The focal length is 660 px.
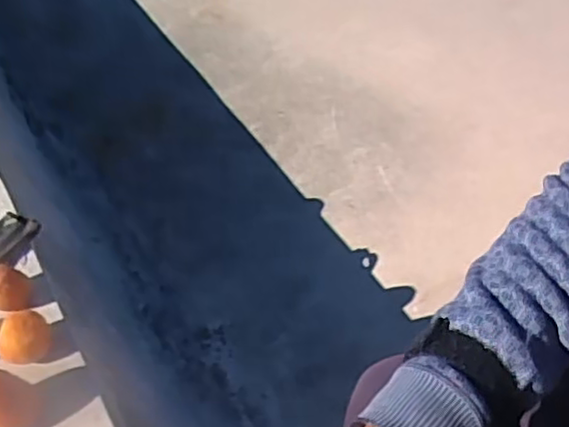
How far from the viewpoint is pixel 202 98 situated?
4.641 ft

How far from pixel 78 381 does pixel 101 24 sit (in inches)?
45.79

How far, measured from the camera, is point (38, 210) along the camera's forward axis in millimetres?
1067

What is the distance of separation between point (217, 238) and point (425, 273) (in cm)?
35.3

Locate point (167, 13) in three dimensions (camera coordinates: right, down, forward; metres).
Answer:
(-0.264, -0.461, 1.641)

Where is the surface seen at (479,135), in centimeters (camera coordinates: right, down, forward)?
(36.0, -14.2, 119.7)

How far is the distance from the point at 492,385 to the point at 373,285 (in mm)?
677

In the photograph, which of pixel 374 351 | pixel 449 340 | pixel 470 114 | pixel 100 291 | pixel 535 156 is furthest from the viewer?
pixel 470 114

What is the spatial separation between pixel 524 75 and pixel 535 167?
298 mm

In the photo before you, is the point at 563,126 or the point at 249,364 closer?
the point at 249,364

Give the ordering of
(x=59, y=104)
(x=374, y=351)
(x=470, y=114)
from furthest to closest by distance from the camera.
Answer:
1. (x=59, y=104)
2. (x=470, y=114)
3. (x=374, y=351)

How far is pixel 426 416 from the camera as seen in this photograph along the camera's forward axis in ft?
1.079

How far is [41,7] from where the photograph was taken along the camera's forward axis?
169.7cm

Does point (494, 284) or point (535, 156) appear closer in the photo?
point (494, 284)

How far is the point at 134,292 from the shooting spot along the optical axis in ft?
3.493

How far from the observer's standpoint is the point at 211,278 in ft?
3.504

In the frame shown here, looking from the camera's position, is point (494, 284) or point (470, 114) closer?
point (494, 284)

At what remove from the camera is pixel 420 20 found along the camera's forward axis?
59.96 inches

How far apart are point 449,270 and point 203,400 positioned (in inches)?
16.22

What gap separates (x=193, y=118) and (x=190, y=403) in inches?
25.53

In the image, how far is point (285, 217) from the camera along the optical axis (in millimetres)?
1145

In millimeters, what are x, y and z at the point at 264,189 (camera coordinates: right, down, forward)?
(-32, -41, 1207)

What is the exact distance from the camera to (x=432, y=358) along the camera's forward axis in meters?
0.352
